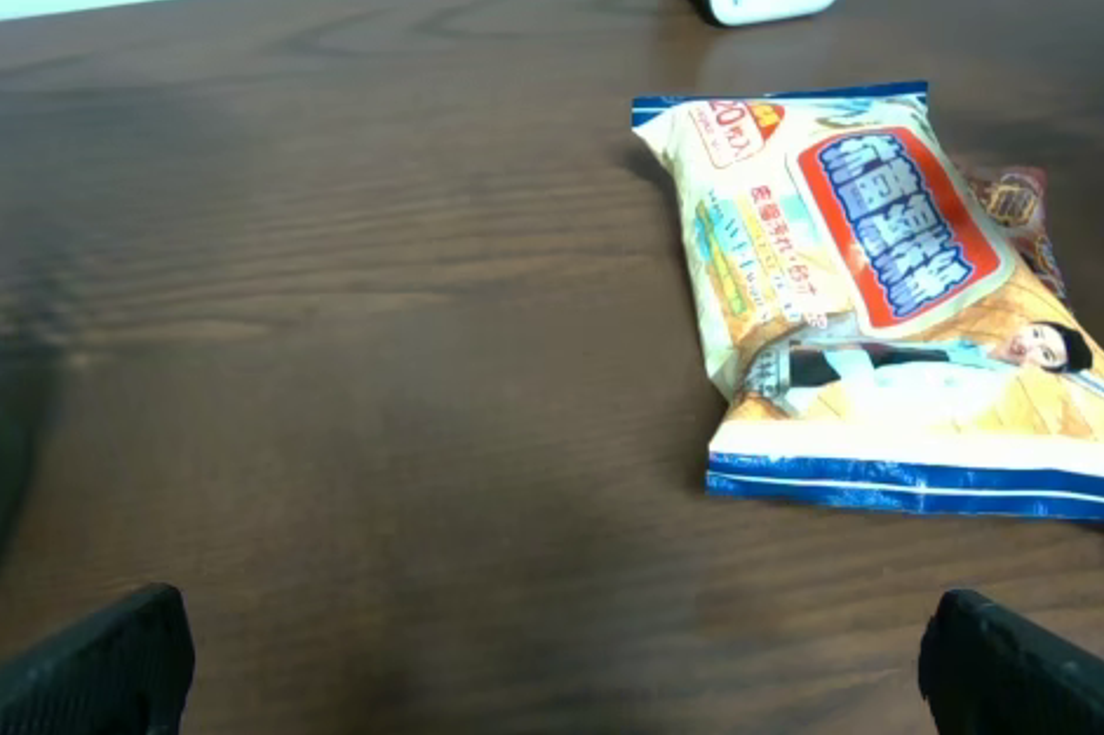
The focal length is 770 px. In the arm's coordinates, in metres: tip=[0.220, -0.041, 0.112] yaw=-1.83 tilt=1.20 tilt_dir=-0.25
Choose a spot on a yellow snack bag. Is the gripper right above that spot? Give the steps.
Yellow snack bag: pixel (924, 386)
Spot straight below the gripper: below the image
Offset right in the image ≈ 0.100 m
Offset up in the image ≈ 0.097 m
Image right, in the arm's axes = (cos(yaw), sin(yaw)) = (cos(-1.83), sin(-1.83)) = (-0.256, -0.967)
Image up, in the arm's axes = (-sin(yaw), cos(yaw)) = (0.967, -0.256)
Move = offset right × image right + offset up × image up = 0.100 × (-0.256, -0.967) + 0.097 × (0.967, -0.256) = (0.068, -0.122) m
Target = tip + move = (0.220, -0.041) + (0.068, -0.122) = (0.288, -0.163) m
Distance to move = √(0.068² + (-0.122)²) = 0.140 m
Lined up (within 0.02 m)? 0.140 ≥ 0.02, so no
